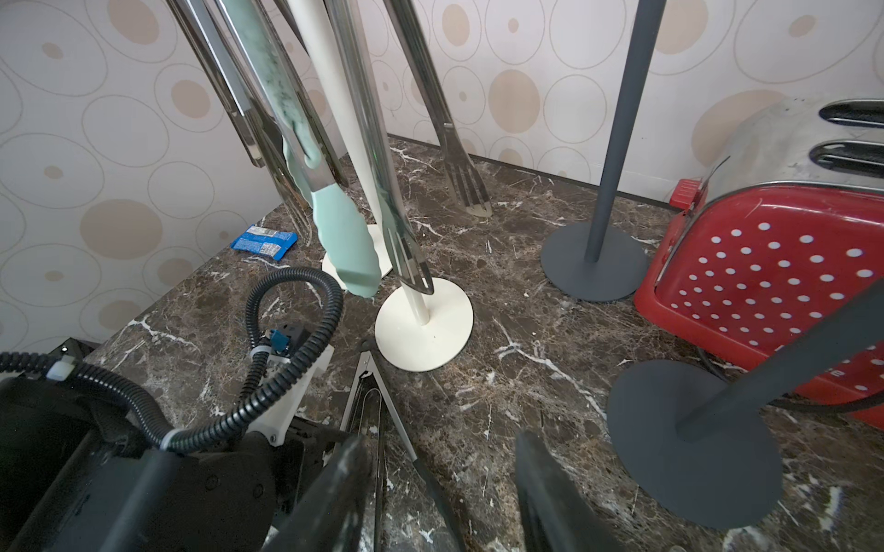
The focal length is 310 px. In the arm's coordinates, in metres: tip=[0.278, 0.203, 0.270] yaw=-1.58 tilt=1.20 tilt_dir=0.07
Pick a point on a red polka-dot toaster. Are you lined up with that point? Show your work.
Red polka-dot toaster: at (771, 248)
Going straight down, the gripper lands at: (490, 530)
Gap right in the image: about 0.241 m
Gap up in the image: about 0.152 m
Image right, in the arm's axes = (cos(yaw), sin(yaw)) = (cos(-1.58), sin(-1.58)) = (-0.009, -1.000)
Image up, in the arm's axes = (-sin(yaw), cos(yaw)) = (1.000, -0.009)
Move = gap right * image right + gap up * image up = 0.241 * (-0.009, -1.000) + 0.152 * (1.000, -0.009) = (0.150, -0.242) m
Goal = tip + move = (0.278, 0.203) + (0.150, -0.242) = (0.428, -0.039) m
Length of the move = sqrt(0.150^2 + (-0.242)^2) = 0.285 m
Lined up (within 0.02 m)? 0.285 >= 0.02, so no
